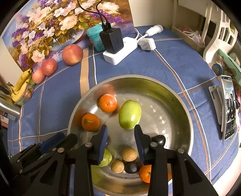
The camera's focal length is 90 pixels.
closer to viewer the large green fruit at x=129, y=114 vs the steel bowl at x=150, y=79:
large green fruit
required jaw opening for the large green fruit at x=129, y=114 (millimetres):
38
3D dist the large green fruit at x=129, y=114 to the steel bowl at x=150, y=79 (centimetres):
8.1
